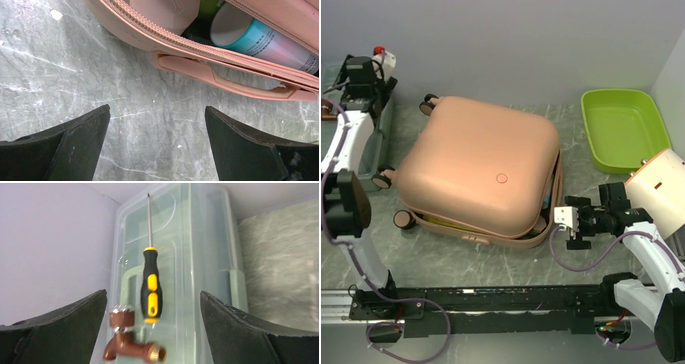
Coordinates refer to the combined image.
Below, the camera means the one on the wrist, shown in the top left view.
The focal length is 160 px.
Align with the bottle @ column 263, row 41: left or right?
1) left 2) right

2

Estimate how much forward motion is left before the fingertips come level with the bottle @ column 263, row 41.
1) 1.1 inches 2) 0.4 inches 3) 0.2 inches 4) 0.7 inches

1

